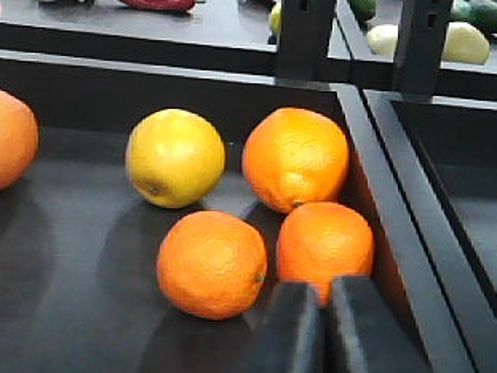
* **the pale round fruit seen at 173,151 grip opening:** 82 millimetres.
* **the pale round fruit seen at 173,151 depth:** 642 millimetres.
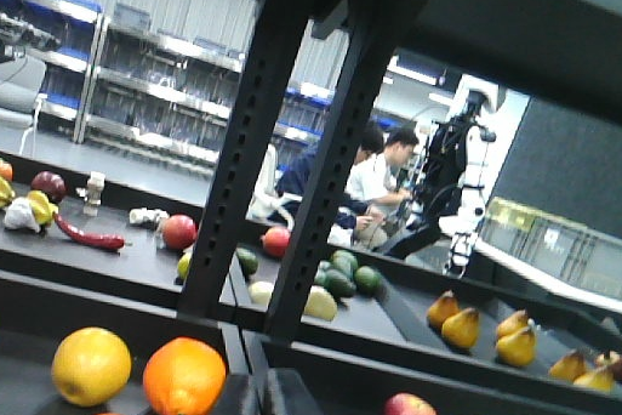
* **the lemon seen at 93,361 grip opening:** 84 millimetres.
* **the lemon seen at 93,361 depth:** 635 millimetres.
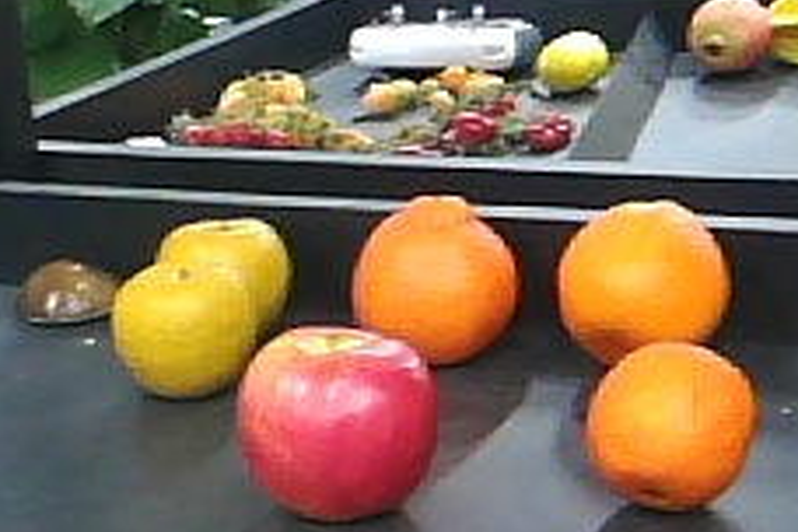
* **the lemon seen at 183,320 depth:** 954 millimetres.
